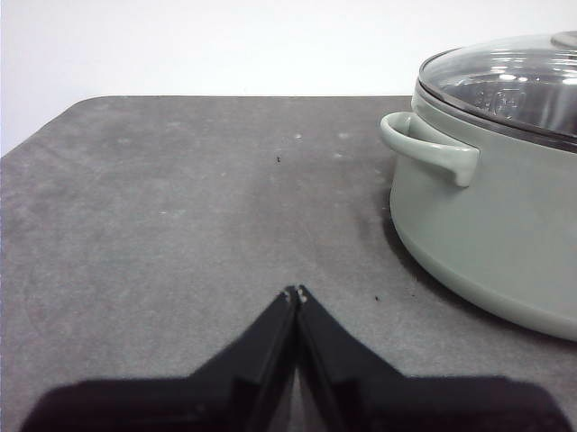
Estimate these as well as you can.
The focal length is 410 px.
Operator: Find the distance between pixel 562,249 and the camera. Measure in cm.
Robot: about 22 cm
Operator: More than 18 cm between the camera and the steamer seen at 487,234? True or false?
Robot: true
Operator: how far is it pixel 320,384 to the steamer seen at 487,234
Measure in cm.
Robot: about 20 cm
